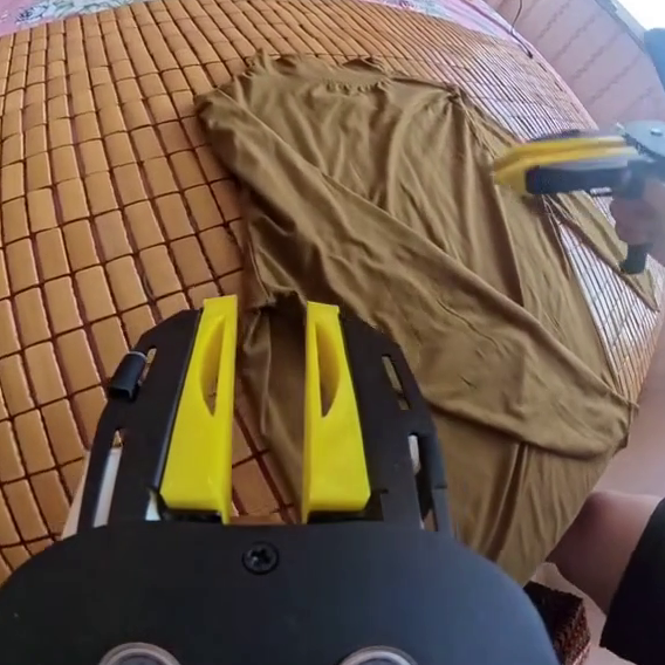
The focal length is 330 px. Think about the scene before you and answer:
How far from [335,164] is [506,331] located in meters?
0.265

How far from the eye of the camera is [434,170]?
388 millimetres

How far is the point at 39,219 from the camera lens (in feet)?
0.640

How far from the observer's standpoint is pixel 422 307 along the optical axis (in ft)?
1.036

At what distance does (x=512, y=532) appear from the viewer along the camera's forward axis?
0.995 ft

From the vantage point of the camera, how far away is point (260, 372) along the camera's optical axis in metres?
0.241

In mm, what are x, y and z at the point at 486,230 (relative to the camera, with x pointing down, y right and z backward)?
(-125, 202, -390)

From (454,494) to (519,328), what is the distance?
0.198 meters

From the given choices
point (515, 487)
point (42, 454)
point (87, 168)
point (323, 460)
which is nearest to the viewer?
point (323, 460)

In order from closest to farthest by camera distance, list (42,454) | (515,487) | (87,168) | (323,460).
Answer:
(323,460) < (42,454) < (87,168) < (515,487)

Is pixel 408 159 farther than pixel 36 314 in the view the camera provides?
Yes

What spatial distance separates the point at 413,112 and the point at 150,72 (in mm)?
364

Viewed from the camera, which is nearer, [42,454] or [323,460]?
[323,460]

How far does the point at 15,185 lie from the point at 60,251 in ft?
0.321

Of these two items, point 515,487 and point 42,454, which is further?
point 515,487

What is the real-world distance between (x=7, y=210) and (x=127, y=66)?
0.234 m

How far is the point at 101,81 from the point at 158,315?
0.303 m

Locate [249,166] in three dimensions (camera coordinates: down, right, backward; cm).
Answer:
(-15.6, -7.5, -27.8)

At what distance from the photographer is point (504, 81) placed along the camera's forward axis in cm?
59.9

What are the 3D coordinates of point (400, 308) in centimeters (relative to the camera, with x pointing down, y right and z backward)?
(-2.2, 6.5, -30.7)

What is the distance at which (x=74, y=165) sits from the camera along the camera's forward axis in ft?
0.709

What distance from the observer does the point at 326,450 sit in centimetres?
7.4

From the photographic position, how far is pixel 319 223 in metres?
0.301
